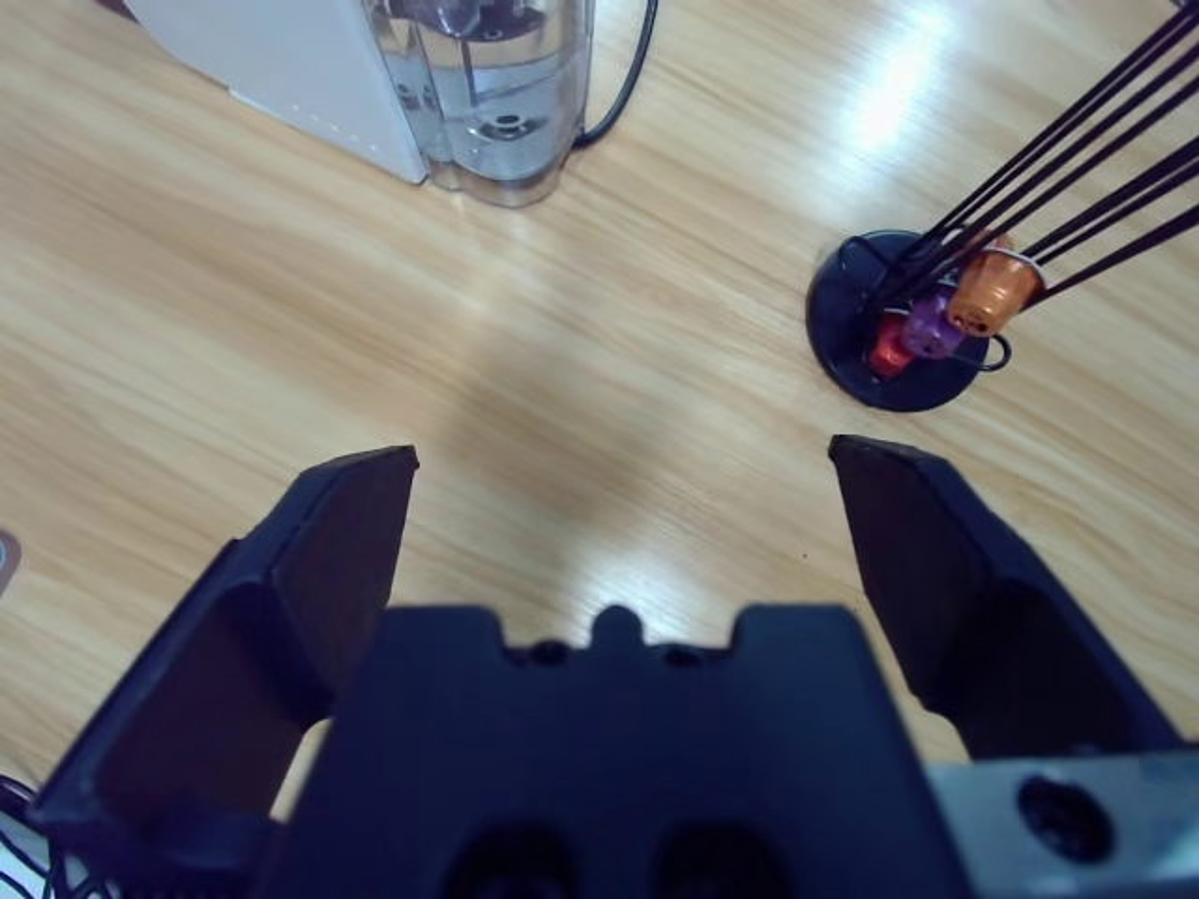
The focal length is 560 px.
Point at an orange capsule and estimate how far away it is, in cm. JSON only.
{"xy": [1001, 280], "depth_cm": 22.8}
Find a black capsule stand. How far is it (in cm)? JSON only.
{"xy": [881, 270], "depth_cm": 32.7}
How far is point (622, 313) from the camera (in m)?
0.32
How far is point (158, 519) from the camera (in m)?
0.29
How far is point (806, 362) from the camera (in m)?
0.33
